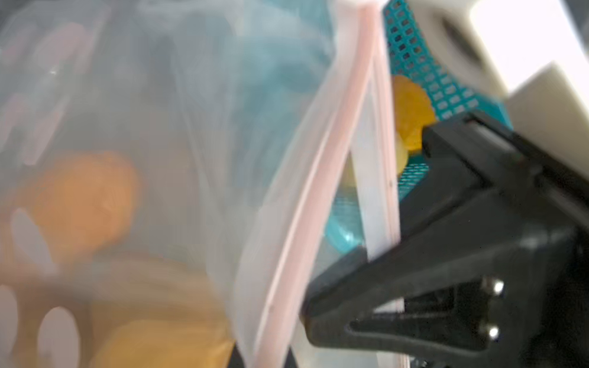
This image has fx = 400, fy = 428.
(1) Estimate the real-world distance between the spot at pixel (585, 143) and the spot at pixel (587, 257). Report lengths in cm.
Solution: 3.6
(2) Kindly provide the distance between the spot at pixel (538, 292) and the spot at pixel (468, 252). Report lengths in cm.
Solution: 2.6
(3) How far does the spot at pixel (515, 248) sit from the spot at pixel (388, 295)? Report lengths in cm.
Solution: 4.1
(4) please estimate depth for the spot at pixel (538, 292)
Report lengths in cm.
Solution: 13.7
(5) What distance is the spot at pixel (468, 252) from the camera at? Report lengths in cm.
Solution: 13.1
